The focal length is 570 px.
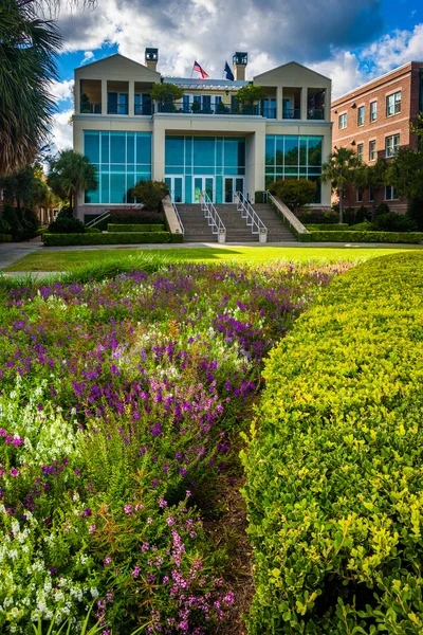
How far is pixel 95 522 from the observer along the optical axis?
223 centimetres

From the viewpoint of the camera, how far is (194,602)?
210 cm

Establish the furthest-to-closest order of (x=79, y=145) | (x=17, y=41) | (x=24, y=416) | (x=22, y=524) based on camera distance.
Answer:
(x=79, y=145), (x=17, y=41), (x=24, y=416), (x=22, y=524)

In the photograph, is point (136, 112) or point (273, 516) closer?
point (273, 516)

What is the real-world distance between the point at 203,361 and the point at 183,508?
70.1 inches

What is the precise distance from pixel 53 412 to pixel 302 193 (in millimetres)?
38597

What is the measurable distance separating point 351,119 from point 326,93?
6.77 metres

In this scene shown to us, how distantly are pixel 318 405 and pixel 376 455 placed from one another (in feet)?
1.40

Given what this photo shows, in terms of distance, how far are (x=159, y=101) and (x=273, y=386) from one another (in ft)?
145

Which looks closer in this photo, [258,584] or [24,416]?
[258,584]

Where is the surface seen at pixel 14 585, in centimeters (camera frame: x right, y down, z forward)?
(-65, 88, 189)

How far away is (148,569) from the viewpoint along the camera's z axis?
6.90 ft

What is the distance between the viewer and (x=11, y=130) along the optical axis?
1606 centimetres

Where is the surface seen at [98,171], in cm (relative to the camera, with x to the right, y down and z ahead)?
(-850, -1098, 4328)

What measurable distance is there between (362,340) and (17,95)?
14.7 meters

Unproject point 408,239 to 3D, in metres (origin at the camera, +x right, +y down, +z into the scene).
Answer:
(10.66, -4.20, 30.98)

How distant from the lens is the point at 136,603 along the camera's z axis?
6.68 feet

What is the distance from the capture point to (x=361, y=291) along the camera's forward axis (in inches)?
213

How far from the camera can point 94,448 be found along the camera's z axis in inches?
108

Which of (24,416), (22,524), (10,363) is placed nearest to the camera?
(22,524)

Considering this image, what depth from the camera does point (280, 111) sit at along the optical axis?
46000 mm

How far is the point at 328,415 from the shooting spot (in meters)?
2.25

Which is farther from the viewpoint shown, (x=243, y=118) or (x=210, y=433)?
(x=243, y=118)
